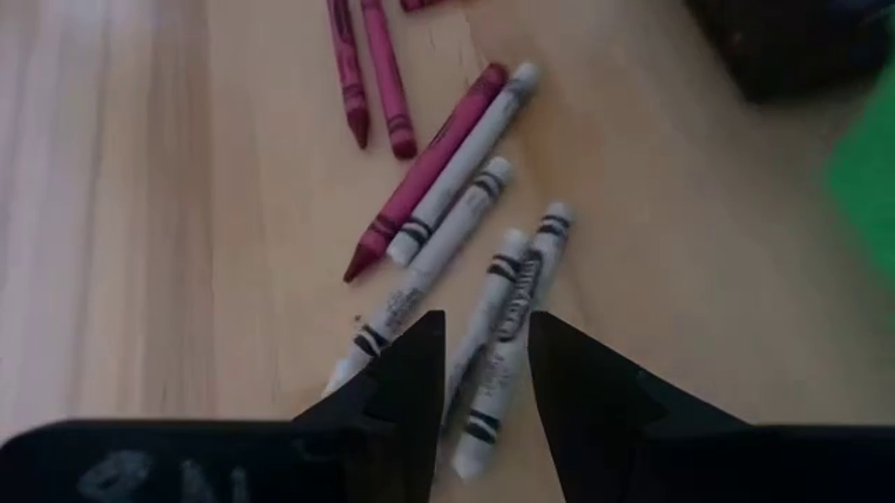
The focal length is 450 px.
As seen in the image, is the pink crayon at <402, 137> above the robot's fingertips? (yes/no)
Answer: Yes
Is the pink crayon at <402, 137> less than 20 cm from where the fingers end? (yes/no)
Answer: Yes
